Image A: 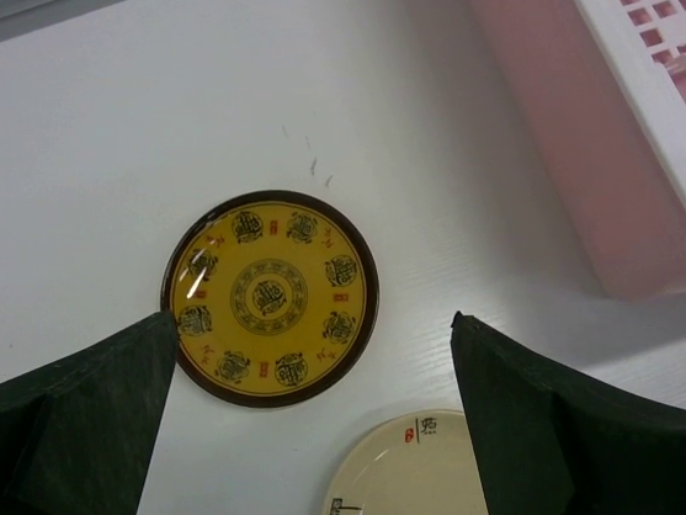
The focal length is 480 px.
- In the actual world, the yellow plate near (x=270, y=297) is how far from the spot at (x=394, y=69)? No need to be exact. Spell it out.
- twenty-one centimetres
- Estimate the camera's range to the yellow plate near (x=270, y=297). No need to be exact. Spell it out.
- thirty-four centimetres
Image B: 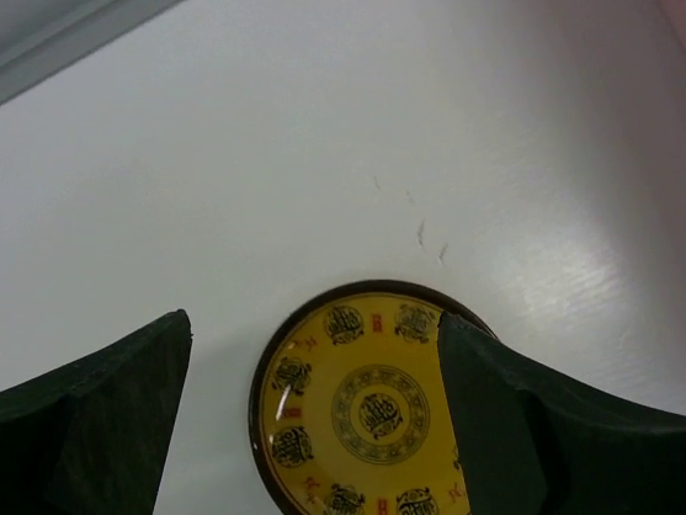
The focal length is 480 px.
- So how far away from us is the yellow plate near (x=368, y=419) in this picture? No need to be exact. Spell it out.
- twenty-seven centimetres
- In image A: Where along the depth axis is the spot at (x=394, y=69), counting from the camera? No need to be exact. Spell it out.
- thirty-nine centimetres
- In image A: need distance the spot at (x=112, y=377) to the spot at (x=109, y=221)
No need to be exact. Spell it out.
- thirty centimetres
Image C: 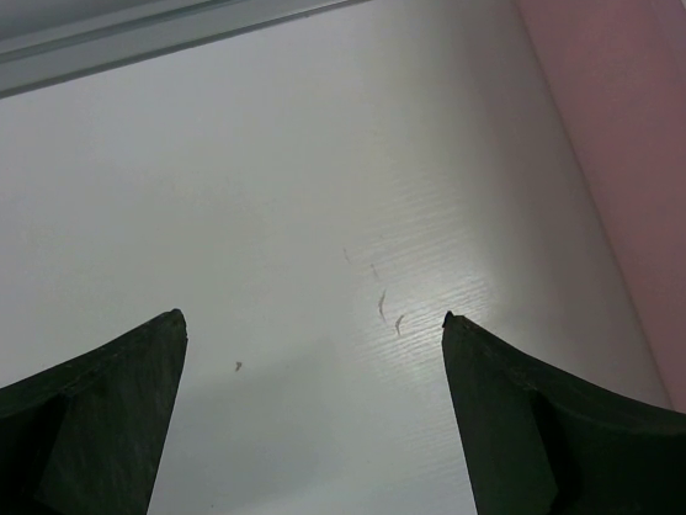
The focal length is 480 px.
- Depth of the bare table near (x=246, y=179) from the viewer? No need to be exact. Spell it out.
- thirty-three centimetres
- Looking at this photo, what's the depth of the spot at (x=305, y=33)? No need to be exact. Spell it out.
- thirty-five centimetres
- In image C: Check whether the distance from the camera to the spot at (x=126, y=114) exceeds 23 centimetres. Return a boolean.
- true
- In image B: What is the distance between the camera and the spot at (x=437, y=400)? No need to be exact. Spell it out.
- twenty-six centimetres
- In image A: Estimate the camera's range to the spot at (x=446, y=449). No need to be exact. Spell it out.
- thirty centimetres
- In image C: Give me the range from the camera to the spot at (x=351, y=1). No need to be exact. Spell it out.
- thirty-six centimetres
